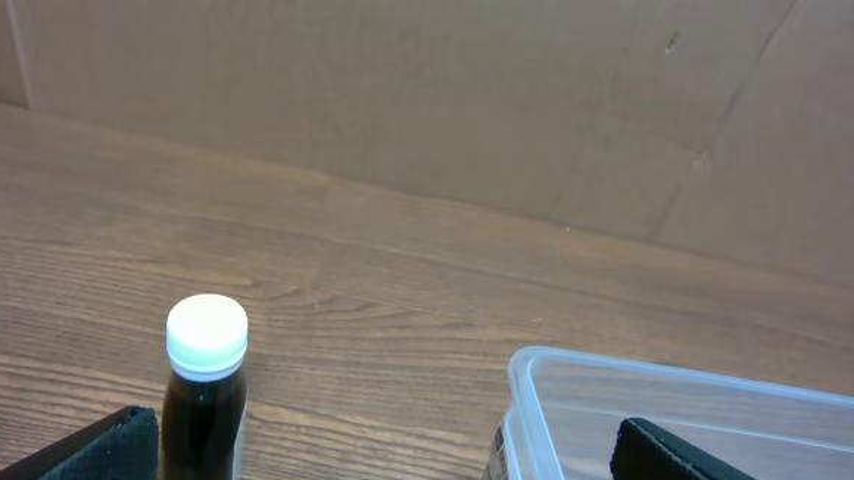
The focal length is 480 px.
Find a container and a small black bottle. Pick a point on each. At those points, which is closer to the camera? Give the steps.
Container: at (773, 427), depth ≈ 25.2 cm
Small black bottle: at (208, 323), depth ≈ 18.1 cm
Depths: 18.1 < 25.2
Closer to the camera: small black bottle
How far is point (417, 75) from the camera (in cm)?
53.7
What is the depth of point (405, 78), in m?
0.539
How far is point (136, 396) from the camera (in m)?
0.274
